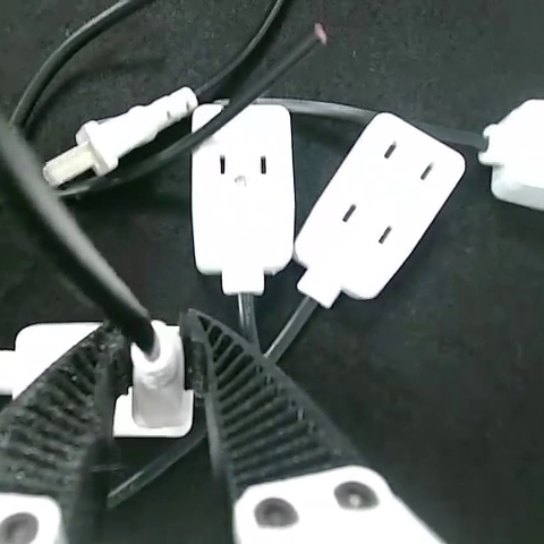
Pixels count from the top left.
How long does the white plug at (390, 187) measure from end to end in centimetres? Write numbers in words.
six centimetres
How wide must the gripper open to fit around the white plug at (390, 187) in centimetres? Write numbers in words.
three centimetres
